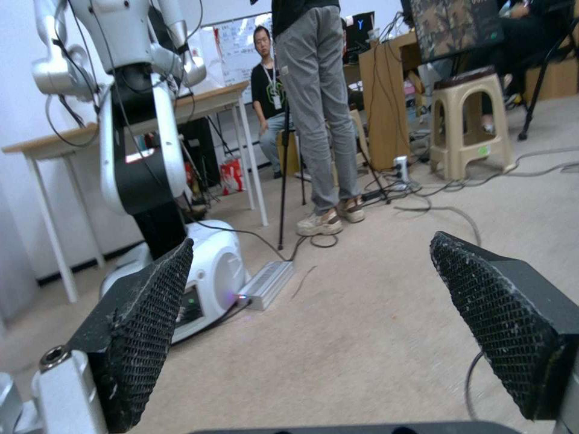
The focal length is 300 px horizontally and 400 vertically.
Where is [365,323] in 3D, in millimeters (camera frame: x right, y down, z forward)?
(213, 214, 806)

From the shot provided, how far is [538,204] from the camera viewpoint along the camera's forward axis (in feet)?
3.466

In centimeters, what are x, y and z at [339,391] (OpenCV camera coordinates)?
(11.5, 28.4, 64.6)

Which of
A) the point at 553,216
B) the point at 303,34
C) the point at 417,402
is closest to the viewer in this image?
the point at 417,402

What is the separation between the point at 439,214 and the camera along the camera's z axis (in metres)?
1.191

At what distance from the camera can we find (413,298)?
0.832m

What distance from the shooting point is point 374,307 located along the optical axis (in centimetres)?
84.8

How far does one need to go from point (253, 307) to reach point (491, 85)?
143.6 cm

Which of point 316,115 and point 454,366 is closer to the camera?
point 454,366

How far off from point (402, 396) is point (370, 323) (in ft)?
0.669

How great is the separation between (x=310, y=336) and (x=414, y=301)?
30.1 cm

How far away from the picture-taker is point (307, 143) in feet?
4.862

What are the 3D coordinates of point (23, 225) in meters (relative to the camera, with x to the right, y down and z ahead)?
(-1.872, 0.025, 2.057)

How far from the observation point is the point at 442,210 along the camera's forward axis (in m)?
1.240

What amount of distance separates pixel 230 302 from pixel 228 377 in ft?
0.976

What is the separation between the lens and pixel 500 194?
1217 millimetres

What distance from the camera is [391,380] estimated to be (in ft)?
2.105

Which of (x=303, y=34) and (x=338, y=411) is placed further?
(x=303, y=34)

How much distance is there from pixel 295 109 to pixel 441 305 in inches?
38.44

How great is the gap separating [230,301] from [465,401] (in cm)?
75.1

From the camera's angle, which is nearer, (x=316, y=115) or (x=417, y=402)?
(x=417, y=402)

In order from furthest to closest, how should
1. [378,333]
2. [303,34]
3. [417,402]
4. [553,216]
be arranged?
[303,34] → [553,216] → [378,333] → [417,402]

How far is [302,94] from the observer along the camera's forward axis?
1.431 metres
